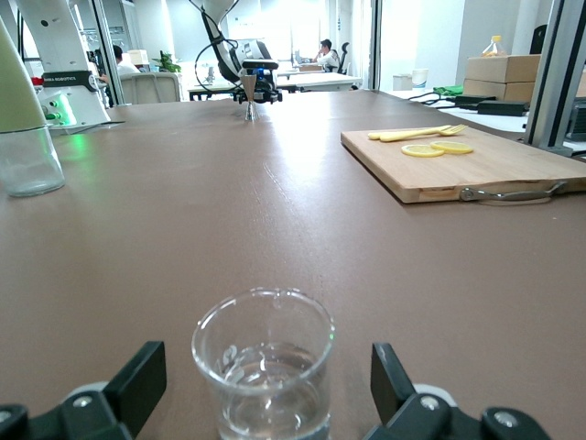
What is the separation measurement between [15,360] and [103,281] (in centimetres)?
7.7

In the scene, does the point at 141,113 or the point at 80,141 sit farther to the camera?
the point at 141,113

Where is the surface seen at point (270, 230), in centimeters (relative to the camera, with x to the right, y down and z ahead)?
(-2.3, 0.9, 33.4)

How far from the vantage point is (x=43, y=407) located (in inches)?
6.65

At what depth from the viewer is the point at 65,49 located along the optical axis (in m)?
0.895

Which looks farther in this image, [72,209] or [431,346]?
[72,209]

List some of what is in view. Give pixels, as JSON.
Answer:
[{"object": "small glass", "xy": [262, 362]}]

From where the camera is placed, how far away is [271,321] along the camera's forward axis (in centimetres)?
21.4

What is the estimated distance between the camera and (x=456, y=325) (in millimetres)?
205

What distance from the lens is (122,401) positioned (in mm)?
112

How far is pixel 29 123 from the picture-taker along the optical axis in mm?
446

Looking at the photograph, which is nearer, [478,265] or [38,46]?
[478,265]

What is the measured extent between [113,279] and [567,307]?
31.1cm

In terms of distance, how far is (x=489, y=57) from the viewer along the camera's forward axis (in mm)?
1063

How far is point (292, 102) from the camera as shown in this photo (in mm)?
1349

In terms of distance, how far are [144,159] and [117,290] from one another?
422 millimetres

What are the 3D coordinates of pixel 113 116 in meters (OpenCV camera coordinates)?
(-0.649, -0.372, 1.251)

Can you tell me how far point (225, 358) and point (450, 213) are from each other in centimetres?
26.0
